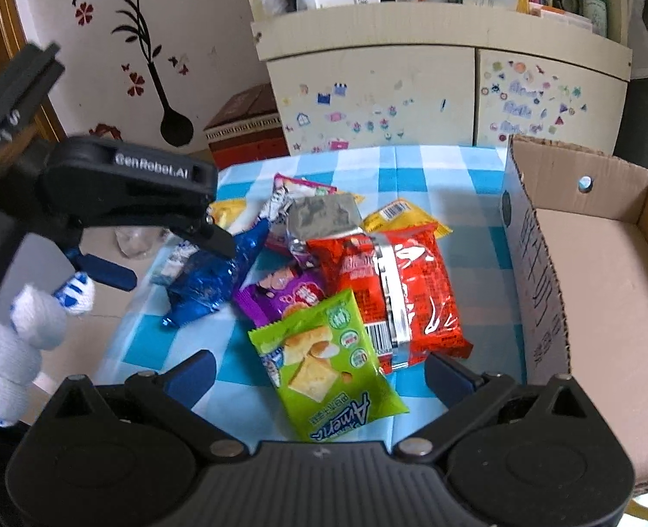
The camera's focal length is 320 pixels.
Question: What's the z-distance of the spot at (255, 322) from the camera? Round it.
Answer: Roughly 22 centimetres.

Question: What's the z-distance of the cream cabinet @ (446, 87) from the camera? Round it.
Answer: Roughly 34 centimetres.

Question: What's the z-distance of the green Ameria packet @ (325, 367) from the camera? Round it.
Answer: Roughly 17 centimetres.

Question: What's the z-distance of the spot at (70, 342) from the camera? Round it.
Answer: Roughly 64 centimetres.

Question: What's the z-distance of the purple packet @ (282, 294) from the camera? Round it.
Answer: Roughly 23 centimetres.

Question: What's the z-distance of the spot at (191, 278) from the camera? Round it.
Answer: Roughly 22 centimetres.

